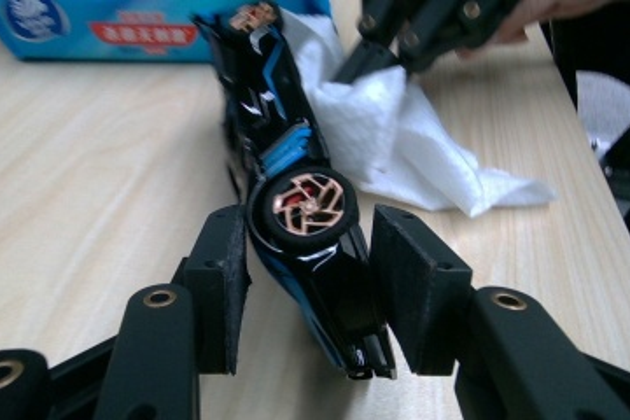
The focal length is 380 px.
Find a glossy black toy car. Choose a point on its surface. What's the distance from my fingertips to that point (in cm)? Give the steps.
Where the fingertips would meet: pixel (308, 235), depth ≈ 11.4 cm
Glossy black toy car: pixel (298, 196), depth ≈ 9.1 cm
Forward = object depth - fingertip depth = 9.1 - 11.4 = -2.3 cm
Right of the fingertips ≈ -0.4 cm
Down from the fingertips ≈ -1.1 cm
Distance = √(forward² + right² + down²) = √((-2.3)² + (-0.4)² + (-1.1)²) = 2.6 cm
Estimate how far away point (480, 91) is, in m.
0.24
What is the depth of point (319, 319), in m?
0.09
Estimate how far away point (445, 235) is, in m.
0.17
